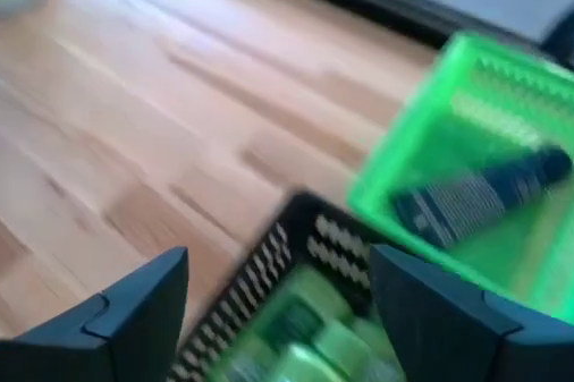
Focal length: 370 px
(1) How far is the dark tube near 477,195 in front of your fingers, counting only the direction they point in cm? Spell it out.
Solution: eleven centimetres
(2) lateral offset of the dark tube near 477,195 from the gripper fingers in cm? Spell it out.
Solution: right by twelve centimetres
